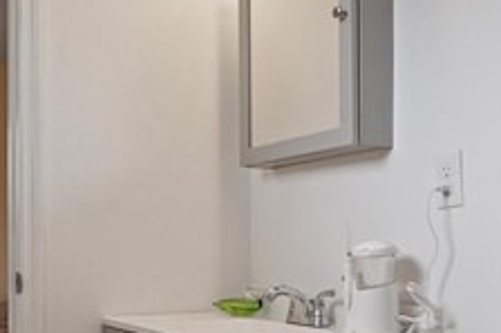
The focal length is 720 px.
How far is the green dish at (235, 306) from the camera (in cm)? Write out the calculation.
Edges: (214, 306), (262, 306)
Physical size ≈ 13.4 cm
Size in the image = 262 - 214 = 48 px
Depth = focal length * physical size / size in the image = 720 * 13.4 / 48 = 201.0 cm
